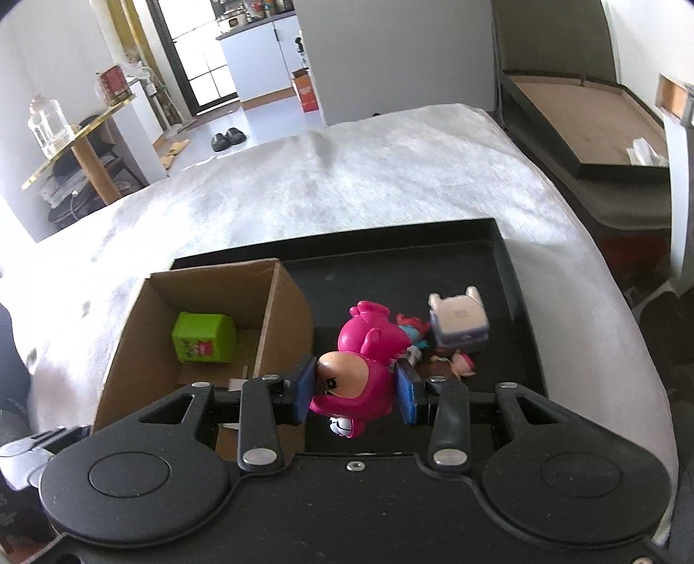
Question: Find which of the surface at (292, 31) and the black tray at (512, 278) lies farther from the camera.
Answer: The surface at (292, 31) sits farther back.

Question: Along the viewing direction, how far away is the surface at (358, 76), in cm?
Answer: Close to 133.3 cm.

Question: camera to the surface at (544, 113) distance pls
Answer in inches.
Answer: The depth is 18.4 in.

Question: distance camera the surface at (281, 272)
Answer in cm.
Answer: It's roughly 25.0 cm from the lens.

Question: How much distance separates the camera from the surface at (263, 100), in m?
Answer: Estimated at 2.402 m.

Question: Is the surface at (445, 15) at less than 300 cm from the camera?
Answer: yes

